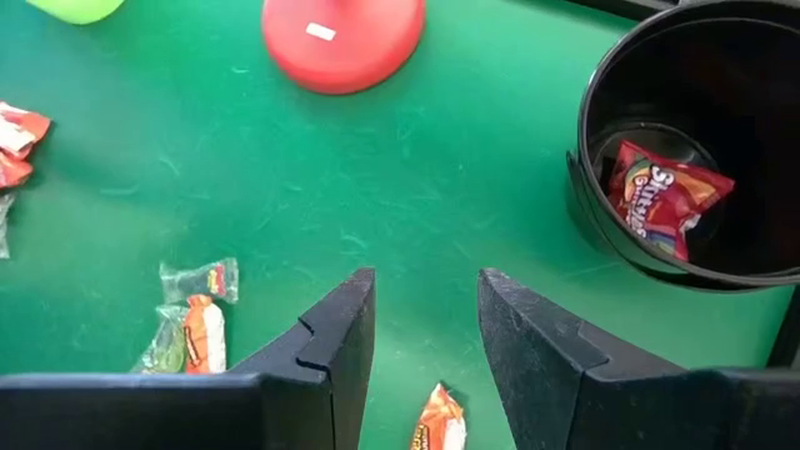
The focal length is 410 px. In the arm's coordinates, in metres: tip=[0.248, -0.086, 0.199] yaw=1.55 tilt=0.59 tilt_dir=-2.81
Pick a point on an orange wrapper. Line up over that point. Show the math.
Orange wrapper: at (440, 431)
Going straight down, the gripper lands at: (474, 298)
Offset right in the picture ≈ -0.025 m
Offset up in the picture ≈ -0.092 m
Picture right, in the arm's axes = (cos(yaw), sin(yaw)) = (cos(1.55), sin(1.55)) = (0.021, 1.000)
Picture up, in the arm's axes = (-sin(yaw), cos(yaw)) = (-1.000, 0.021)
Move = offset right · picture right + offset up · picture up = -0.025 · (0.021, 1.000) + (-0.092) · (-1.000, 0.021) = (0.091, -0.027) m
Target = tip + move = (0.248, -0.086) + (0.091, -0.027) = (0.339, -0.113) m
Length of the move = √(0.091² + (-0.027)²) = 0.095 m
Lined up to begin with (within 0.02 m)? 0.095 ≥ 0.02, so no
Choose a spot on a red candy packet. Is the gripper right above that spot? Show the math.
Red candy packet: at (665, 191)
Going straight down, the gripper lands at: (474, 298)
Offset right in the picture ≈ 0.133 m
Offset up in the picture ≈ 0.071 m
Picture right, in the arm's axes = (cos(yaw), sin(yaw)) = (cos(1.55), sin(1.55)) = (0.021, 1.000)
Picture up, in the arm's axes = (-sin(yaw), cos(yaw)) = (-1.000, 0.021)
Move = offset right · picture right + offset up · picture up = 0.133 · (0.021, 1.000) + 0.071 · (-1.000, 0.021) = (-0.068, 0.134) m
Target = tip + move = (0.248, -0.086) + (-0.068, 0.134) = (0.180, 0.048) m
Length of the move = √((-0.068)² + 0.134²) = 0.150 m
Lined up (within 0.02 m)? 0.150 ≥ 0.02, so no
